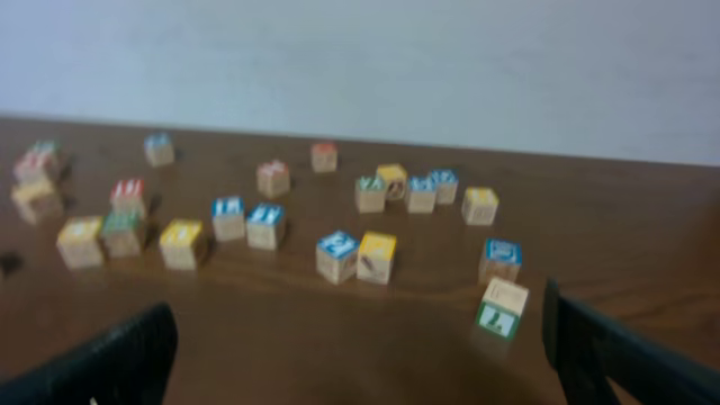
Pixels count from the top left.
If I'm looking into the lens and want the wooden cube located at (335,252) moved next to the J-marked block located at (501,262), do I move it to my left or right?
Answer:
Left
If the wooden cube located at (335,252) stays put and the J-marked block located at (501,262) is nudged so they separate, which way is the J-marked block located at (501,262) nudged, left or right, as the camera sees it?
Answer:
Right
